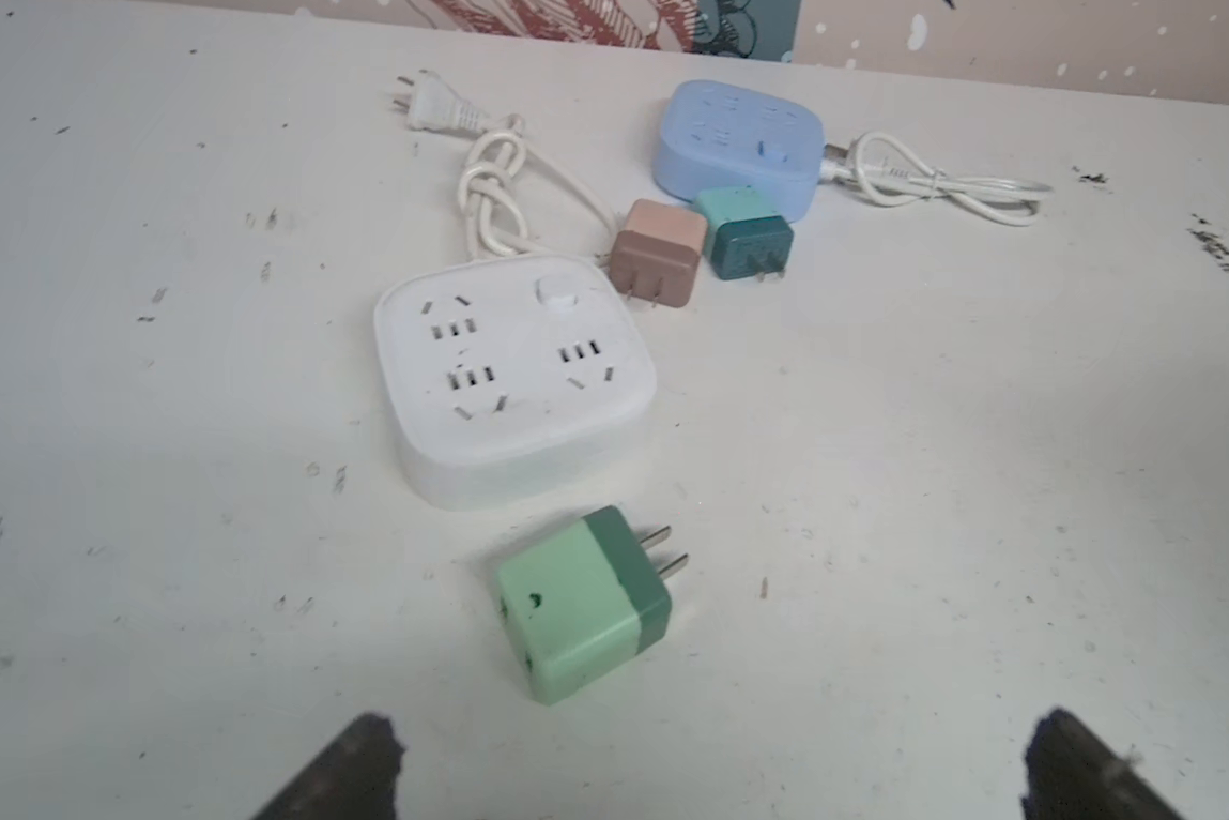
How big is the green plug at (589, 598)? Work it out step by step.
Real span ~ 4.7 cm
Edge pixels: (511, 642), (652, 563)
Apparent span = sqrt((652 - 511)**2 + (642 - 563)**2) = 162 px
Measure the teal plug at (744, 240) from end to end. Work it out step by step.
Real span ~ 4.7 cm
Edge pixels: (738, 187), (749, 275)
Apparent span = sqrt((749 - 738)**2 + (275 - 187)**2) = 89 px
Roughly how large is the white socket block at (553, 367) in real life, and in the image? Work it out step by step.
Real span ~ 9.6 cm
Edge pixels: (389, 404), (645, 348)
Apparent span = sqrt((645 - 389)**2 + (404 - 348)**2) = 262 px
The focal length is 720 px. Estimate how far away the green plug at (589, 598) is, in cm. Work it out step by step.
Depth = focal length * real span / apparent span = 720 * 4.7 / 162 = 20.9 cm
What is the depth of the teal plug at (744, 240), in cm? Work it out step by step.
Depth = focal length * real span / apparent span = 720 * 4.7 / 89 = 38.0 cm
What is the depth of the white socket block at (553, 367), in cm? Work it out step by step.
Depth = focal length * real span / apparent span = 720 * 9.6 / 262 = 26.4 cm
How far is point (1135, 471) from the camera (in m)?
0.341
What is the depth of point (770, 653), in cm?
24.8
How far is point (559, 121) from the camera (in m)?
0.462
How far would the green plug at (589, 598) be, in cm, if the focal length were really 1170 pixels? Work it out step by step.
Depth = focal length * real span / apparent span = 1170 * 4.7 / 162 = 33.9 cm
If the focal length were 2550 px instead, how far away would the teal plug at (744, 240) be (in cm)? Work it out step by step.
Depth = focal length * real span / apparent span = 2550 * 4.7 / 89 = 134.7 cm
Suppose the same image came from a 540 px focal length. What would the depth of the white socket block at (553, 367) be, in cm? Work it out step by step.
Depth = focal length * real span / apparent span = 540 * 9.6 / 262 = 19.8 cm
